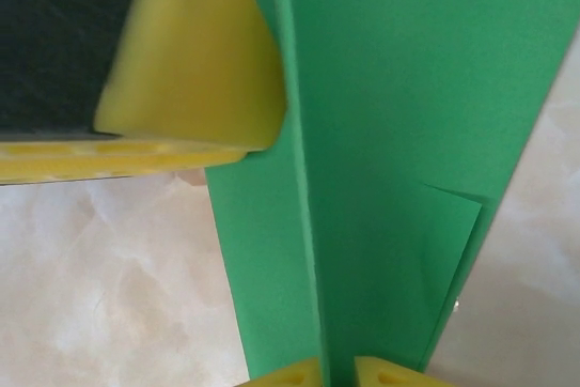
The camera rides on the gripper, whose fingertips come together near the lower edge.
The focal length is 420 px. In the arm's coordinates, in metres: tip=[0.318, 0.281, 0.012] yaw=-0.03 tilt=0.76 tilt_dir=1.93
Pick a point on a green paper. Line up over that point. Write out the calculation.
Green paper: at (423, 61)
Spot straight below the gripper: (345, 376)
Error right in the picture ~ 0.022 m
Error up in the picture ~ 0.072 m
Picture right, in the arm's axes = (cos(yaw), sin(yaw)) = (cos(-0.03), sin(-0.03)) = (1.000, -0.030)
Picture up, in the arm's axes = (-sin(yaw), cos(yaw)) = (0.030, 1.000)
Move = error right * picture right + error up * picture up = 0.022 * (1.000, -0.030) + 0.072 * (0.030, 1.000) = (0.024, 0.071) m
Goal = tip + move = (0.318, 0.281) + (0.024, 0.071) = (0.342, 0.352) m
Length of the move = sqrt(0.024**2 + 0.071**2) = 0.075 m
Already lined up (within 0.02 m)? 0.075 >= 0.02, so no
